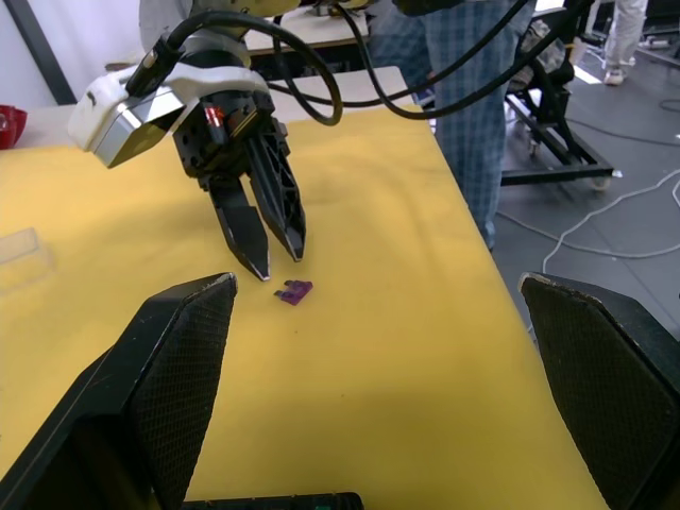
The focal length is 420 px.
Question: Looking at this photo, what's the depth of pixel (238,146)?
Answer: Pixel (238,146) sits about 24.6 centimetres away.

Question: is pixel (351,386) behind pixel (213,118) depth-wise
Write 1 for yes and 0 for no.
Answer: 0

Question: Please report the distance between the lens and pixel (221,119).
Answer: Close to 23.7 centimetres.

Question: How far off is pixel (417,198) from whoever took this picture?
Answer: 33.0 centimetres from the camera.

Question: How much distance separates the camera from pixel (462,303)?
Answer: It's about 23.6 centimetres away.

Question: depth from camera for pixel (271,120)
Answer: 24.9 centimetres, roughly.

